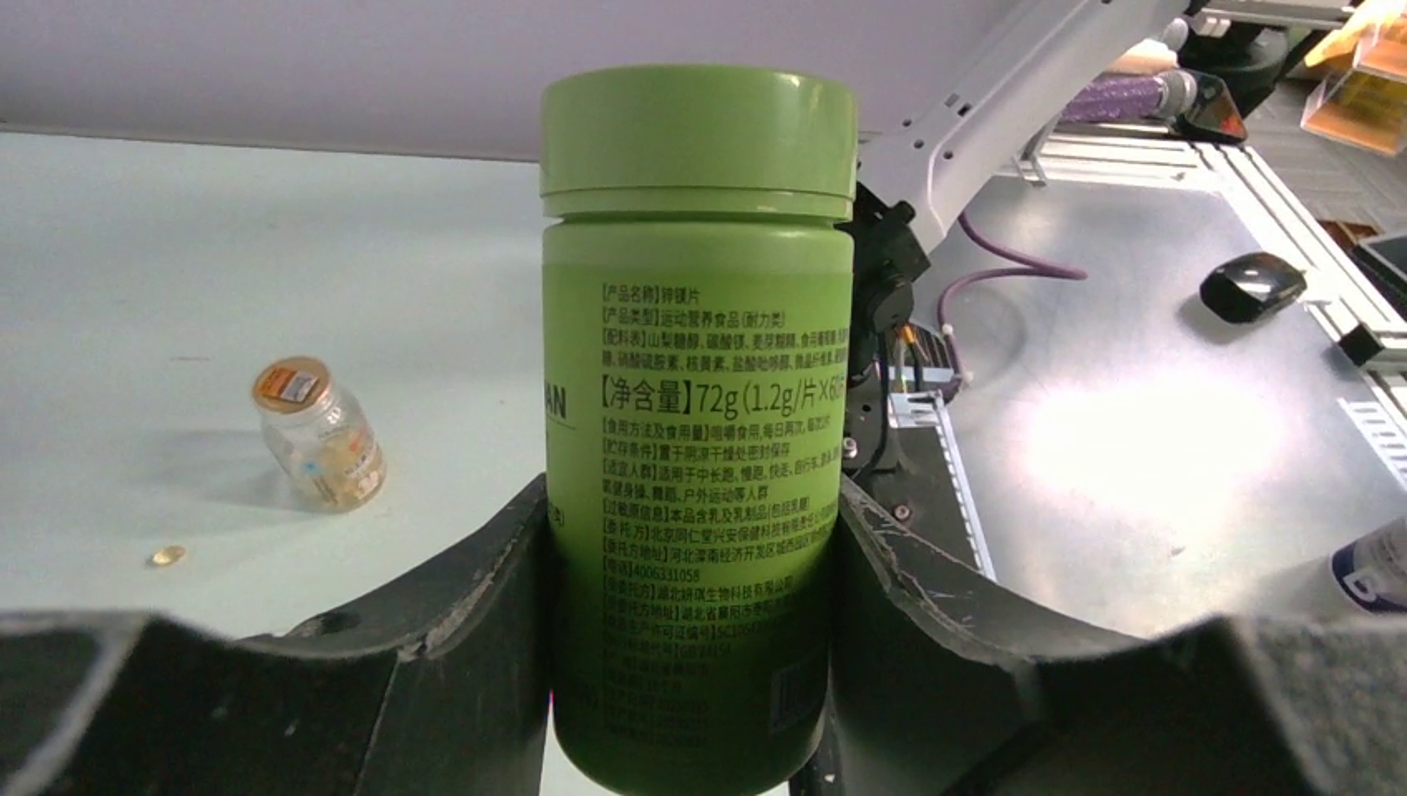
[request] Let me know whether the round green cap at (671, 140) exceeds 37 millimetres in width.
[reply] No
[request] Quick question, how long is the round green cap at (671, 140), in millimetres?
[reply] Roughly 44 millimetres at its longest.
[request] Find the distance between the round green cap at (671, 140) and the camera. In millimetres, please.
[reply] The depth is 89 millimetres.
